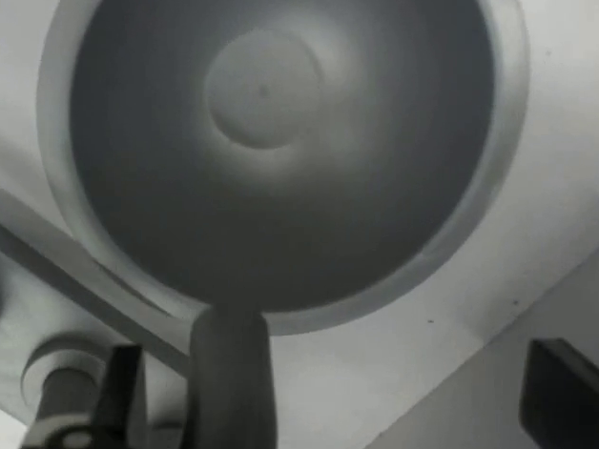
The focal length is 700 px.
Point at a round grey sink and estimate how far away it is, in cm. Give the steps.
Position in the image: (137, 192)
Endpoints: (38, 143), (516, 143)
Apparent size = 516 - 38 = 478 px
Physical size ≈ 16.9 cm
Distance = focal length * physical size / apparent size = 700 * 16.9 / 478 = 24.7 cm
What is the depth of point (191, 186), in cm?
27.0
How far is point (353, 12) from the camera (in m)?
0.246
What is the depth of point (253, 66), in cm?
25.6
